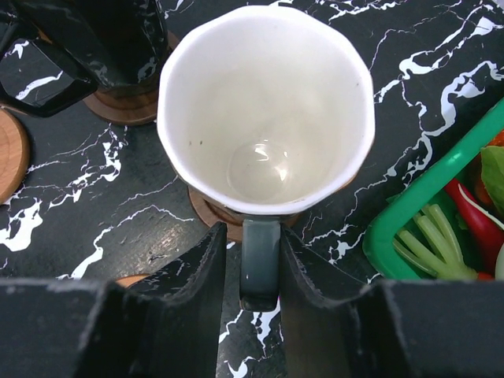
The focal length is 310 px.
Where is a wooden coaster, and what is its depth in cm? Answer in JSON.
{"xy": [14, 145], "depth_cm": 22.7}
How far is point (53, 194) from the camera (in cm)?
22.8
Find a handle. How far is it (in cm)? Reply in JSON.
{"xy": [261, 231], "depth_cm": 12.1}
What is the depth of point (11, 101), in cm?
14.6
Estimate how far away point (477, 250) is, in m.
0.21
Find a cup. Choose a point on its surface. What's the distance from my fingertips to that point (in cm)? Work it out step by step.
Where the fingertips would meet: at (251, 232), depth ≈ 14.9 cm
Cup: at (266, 108), depth ≈ 15.0 cm
Ahead = object depth - fingertip depth = 15.0 - 14.9 = 0.1 cm
Right of the fingertips ≈ 0.7 cm
Down from the fingertips ≈ -6.0 cm
Straight-line distance = sqrt(ahead^2 + right^2 + down^2) = sqrt(0.1^2 + 0.7^2 + (-6.0)^2) = 6.0 cm
